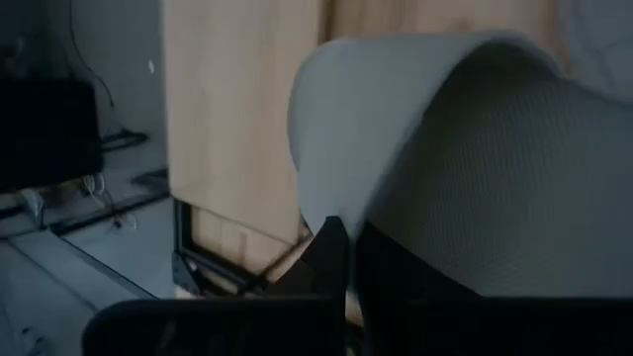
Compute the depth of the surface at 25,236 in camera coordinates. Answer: ~2.92 metres.
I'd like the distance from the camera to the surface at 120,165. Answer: ~2.02 metres.
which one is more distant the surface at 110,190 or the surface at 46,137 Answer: The surface at 110,190.
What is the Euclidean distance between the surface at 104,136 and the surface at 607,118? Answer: ~2.42 metres.
